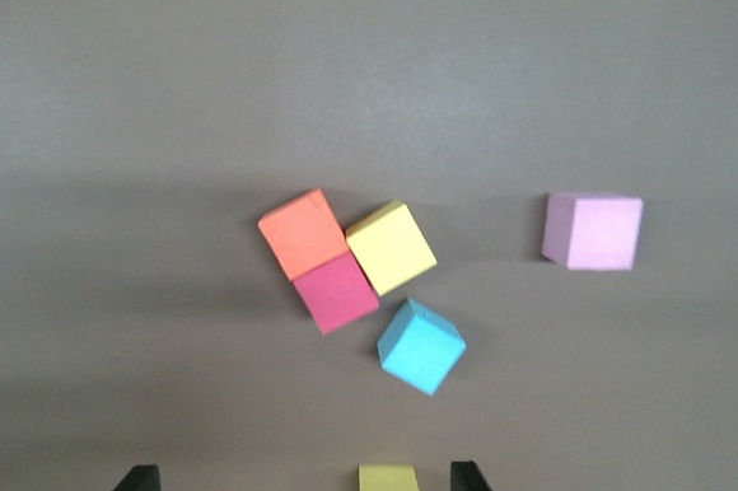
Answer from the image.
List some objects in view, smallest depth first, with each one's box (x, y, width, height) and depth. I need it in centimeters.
- orange cube: [258, 188, 91, 93], 43.9 cm
- yellow cube: [346, 201, 90, 95], 43.9 cm
- light purple cube: [542, 192, 102, 79], 44.0 cm
- pink cube: [294, 253, 85, 82], 45.4 cm
- blue cube: [378, 299, 89, 97], 46.8 cm

